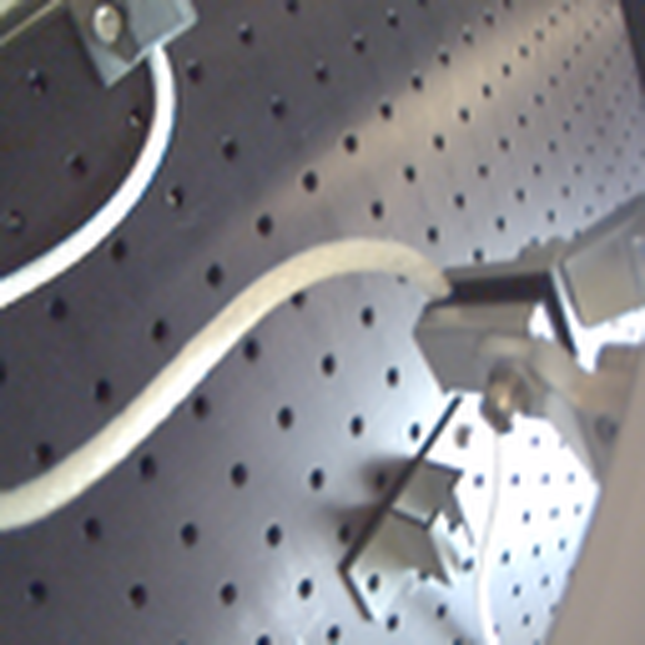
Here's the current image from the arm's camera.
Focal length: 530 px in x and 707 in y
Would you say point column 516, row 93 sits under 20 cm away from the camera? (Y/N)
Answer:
N
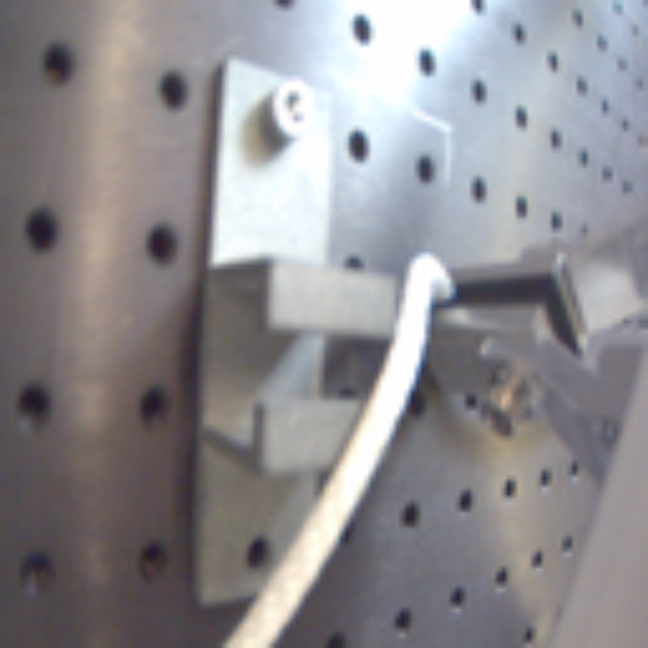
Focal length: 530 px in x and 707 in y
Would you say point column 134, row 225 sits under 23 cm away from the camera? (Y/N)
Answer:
Y
